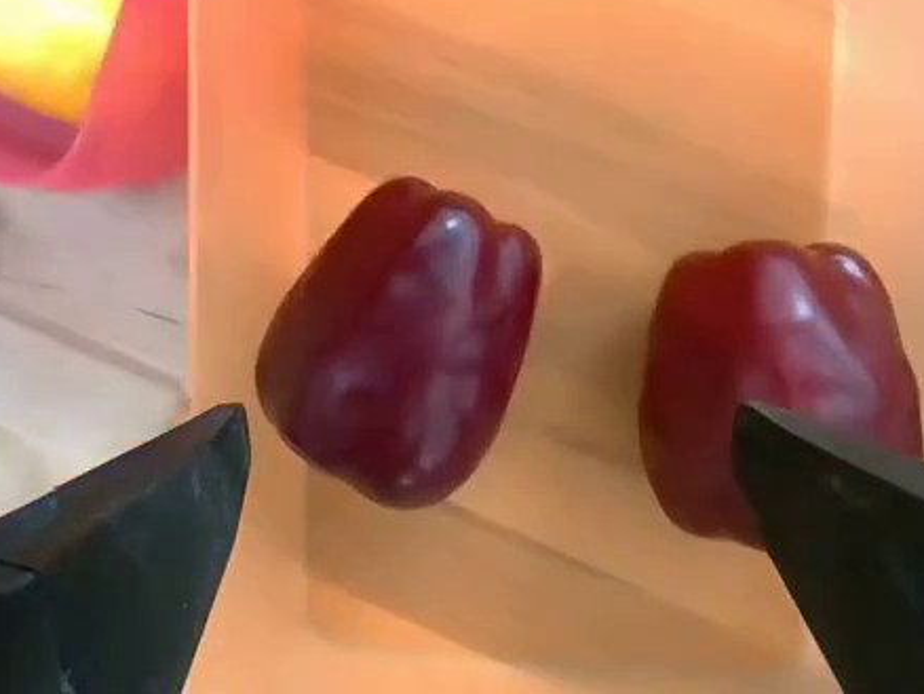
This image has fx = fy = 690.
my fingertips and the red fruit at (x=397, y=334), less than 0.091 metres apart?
yes
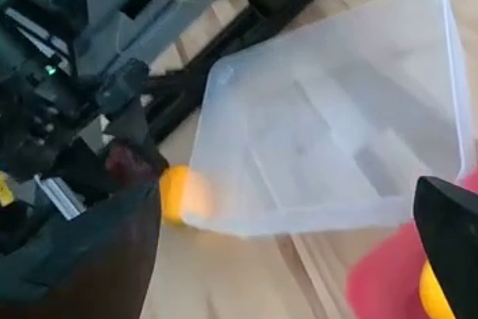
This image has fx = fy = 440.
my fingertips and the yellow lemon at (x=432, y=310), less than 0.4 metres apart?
yes
